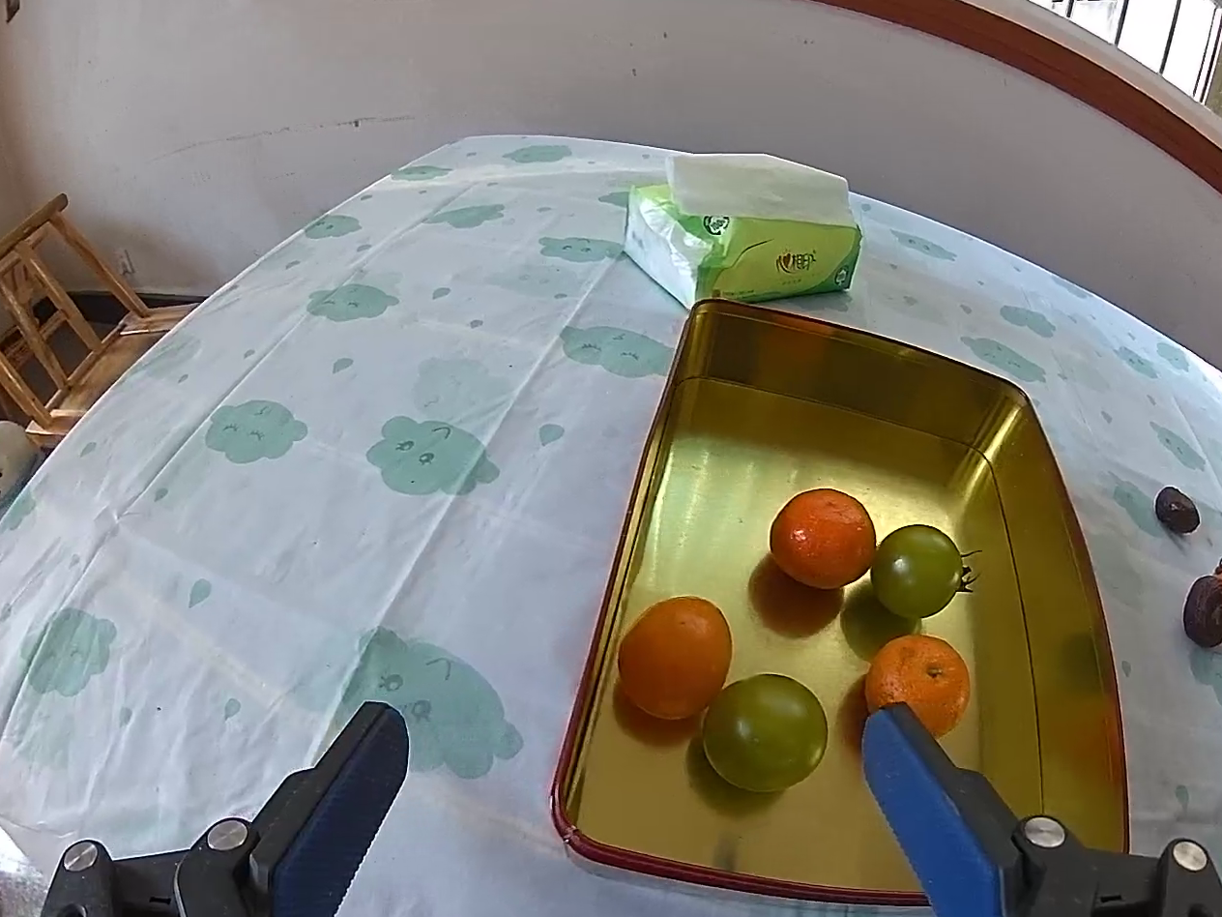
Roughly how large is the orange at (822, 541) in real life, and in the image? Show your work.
Actual size ≈ 3.7 cm
Opposite edges: (822, 488), (822, 588)
Size in pixels = 588 - 488 = 100 px
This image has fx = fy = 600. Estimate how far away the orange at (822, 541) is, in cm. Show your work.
Distance from the camera = focal length × actual size / size in pixels = 600 × 3.7 / 100 = 22.2 cm
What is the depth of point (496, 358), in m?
0.301
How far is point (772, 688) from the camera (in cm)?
16.8
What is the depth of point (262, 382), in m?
0.283
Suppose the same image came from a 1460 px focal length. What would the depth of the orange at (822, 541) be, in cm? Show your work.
Distance from the camera = focal length × actual size / size in pixels = 1460 × 3.7 / 100 = 54.0 cm
